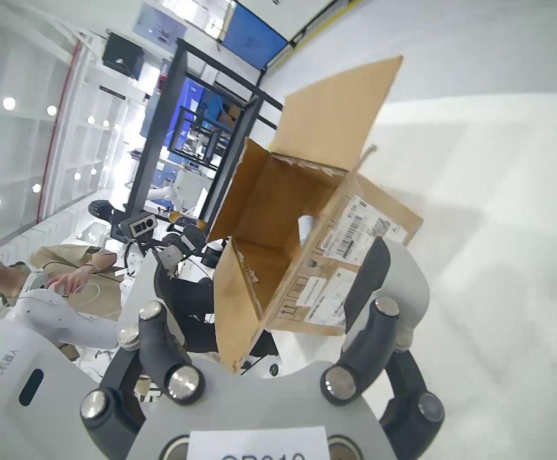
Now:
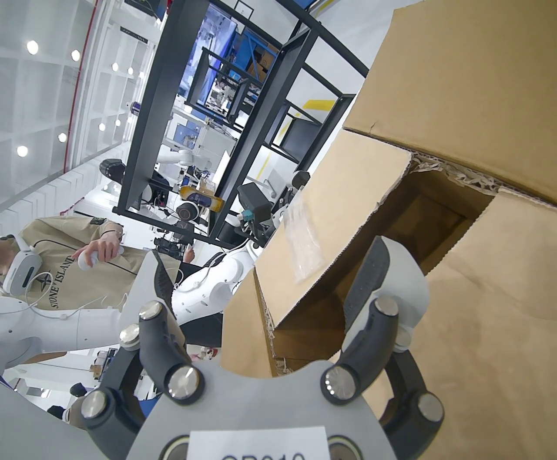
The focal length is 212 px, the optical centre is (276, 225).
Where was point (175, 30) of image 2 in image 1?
[166, 101]
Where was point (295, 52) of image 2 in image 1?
[251, 110]
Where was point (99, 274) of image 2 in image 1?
[102, 289]
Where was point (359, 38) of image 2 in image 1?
hidden
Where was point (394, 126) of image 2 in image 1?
[285, 151]
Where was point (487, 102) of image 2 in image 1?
[303, 138]
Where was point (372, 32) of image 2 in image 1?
hidden
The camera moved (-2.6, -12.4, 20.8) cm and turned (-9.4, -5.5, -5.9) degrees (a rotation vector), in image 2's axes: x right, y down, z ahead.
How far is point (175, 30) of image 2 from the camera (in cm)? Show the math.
In image 1: (166, 101)
Lens distortion: too large to triangulate
Depth ≈ 51.0 cm
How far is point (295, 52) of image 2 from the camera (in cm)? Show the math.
In image 1: (251, 110)
Lens distortion: too large to triangulate
Depth ≈ 65.6 cm
